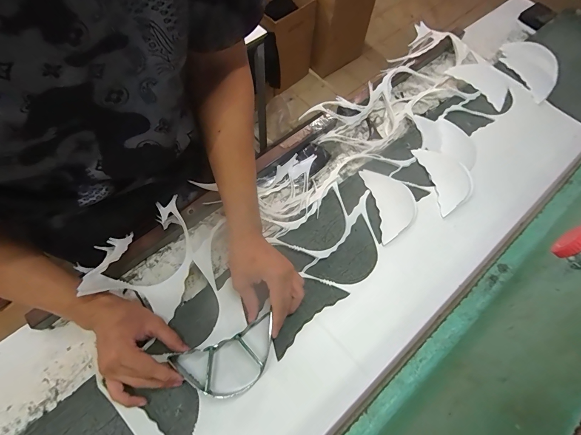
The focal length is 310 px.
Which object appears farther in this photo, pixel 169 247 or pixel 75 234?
pixel 169 247

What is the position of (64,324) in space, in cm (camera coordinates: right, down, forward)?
(-33.3, 15.8, 45.8)

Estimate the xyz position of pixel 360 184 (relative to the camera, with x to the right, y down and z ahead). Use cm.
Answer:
(12.5, -5.8, 54.9)

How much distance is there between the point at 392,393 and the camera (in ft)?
1.086

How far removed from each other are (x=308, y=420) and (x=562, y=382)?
303mm

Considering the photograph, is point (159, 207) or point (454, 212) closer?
point (159, 207)

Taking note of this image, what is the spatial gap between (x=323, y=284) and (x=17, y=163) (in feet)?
1.260

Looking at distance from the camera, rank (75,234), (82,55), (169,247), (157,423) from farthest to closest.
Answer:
(169,247) > (75,234) > (157,423) > (82,55)

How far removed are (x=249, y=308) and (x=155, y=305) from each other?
13.3 centimetres

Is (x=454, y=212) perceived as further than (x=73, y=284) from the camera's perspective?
Yes

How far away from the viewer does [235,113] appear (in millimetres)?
410

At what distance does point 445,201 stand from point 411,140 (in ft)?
0.469

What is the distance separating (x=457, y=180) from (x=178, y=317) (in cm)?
50.7

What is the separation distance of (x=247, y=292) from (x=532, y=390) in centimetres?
31.8

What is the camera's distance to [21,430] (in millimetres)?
405

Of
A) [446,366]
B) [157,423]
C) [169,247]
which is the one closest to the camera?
[446,366]

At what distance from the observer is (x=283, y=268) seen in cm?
41.6

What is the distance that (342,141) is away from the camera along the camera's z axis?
0.609 metres

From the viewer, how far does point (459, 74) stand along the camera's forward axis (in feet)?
2.226

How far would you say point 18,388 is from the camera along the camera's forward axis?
0.423m

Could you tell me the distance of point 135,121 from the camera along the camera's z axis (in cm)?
30.9

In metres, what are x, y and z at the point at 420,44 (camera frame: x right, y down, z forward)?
(0.336, -0.446, 0.800)

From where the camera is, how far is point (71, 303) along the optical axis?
1.295 ft
